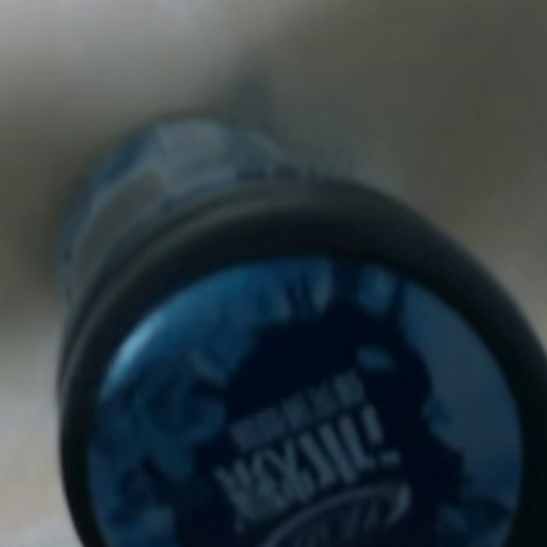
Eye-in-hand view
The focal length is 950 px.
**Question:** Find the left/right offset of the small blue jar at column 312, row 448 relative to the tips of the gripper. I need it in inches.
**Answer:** Right by 0.4 in

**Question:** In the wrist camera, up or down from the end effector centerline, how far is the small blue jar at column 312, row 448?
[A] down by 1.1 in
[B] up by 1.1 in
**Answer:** B

